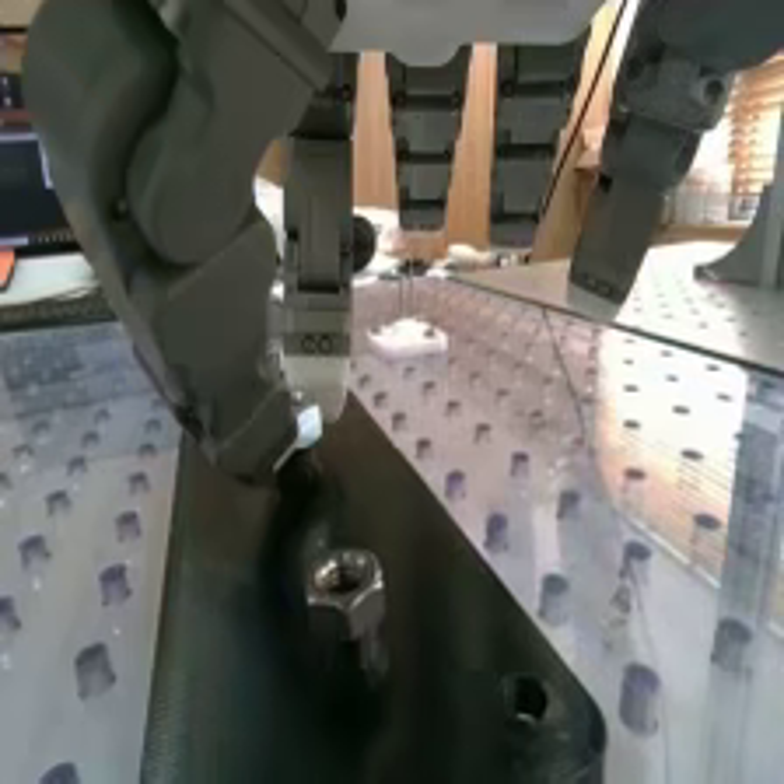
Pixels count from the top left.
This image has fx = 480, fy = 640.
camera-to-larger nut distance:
9 cm
